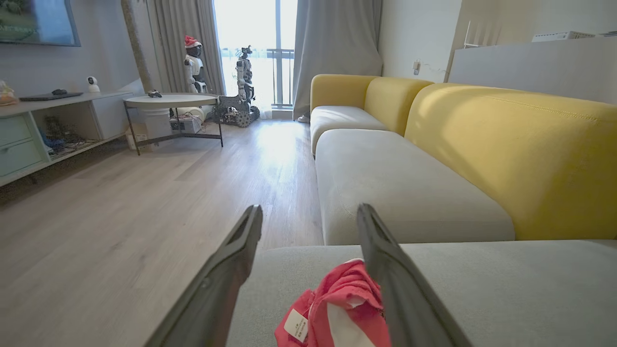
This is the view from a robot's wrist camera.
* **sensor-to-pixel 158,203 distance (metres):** 1.34
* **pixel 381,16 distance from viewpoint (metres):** 3.09
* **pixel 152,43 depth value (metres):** 2.78
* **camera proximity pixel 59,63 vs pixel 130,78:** pixel 59,63
